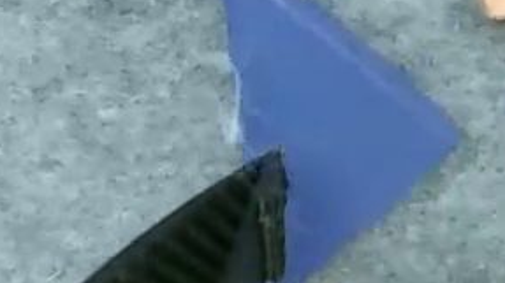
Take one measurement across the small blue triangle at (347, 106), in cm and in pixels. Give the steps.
Real span ≈ 3.0 cm
Edges: (241, 122), (423, 95)
Apparent span = √((423 − 241)² + (122 − 95)²) = 184 px
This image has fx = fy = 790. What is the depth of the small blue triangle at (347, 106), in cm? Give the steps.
Distance = focal length × real span / apparent span = 790 × 3.0 / 184 = 12.9 cm
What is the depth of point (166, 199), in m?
0.140
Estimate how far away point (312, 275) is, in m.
0.146
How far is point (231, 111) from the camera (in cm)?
13.3
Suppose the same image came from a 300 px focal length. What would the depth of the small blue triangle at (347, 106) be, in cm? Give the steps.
Distance = focal length × real span / apparent span = 300 × 3.0 / 184 = 4.9 cm
